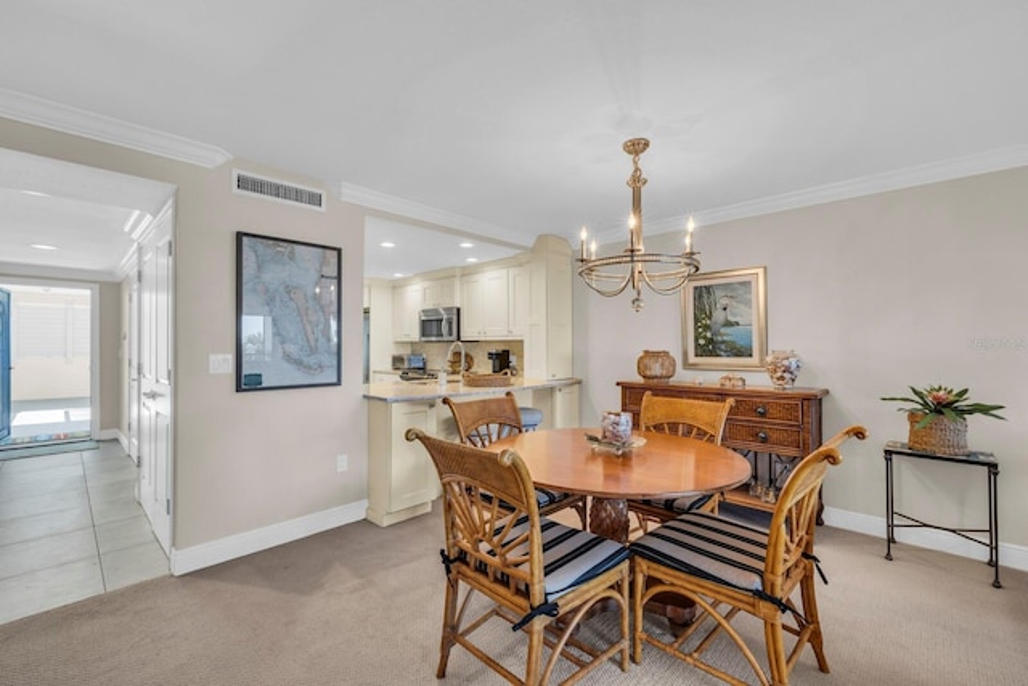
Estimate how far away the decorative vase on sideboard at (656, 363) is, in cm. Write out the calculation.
Edge pixels: (636, 365), (677, 365)
Real size: about 33.9 cm
Size in the image = 677 - 636 = 41 px
Focal length: about 460 px
Depth = focal length * real size / size in the image = 460 * 33.9 / 41 = 380.3 cm
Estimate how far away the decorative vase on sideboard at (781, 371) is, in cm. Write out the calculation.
Edge pixels: (783, 350), (783, 388)
Real size: about 27.1 cm
Size in the image = 388 - 350 = 38 px
Depth = focal length * real size / size in the image = 460 * 27.1 / 38 = 328.1 cm
